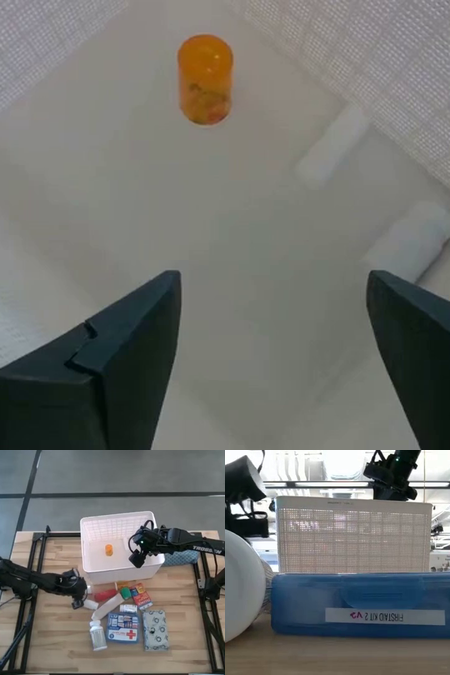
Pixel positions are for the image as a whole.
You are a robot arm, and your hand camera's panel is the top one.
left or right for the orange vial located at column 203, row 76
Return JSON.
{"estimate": "left"}
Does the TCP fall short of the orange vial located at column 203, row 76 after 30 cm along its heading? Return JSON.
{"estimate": false}
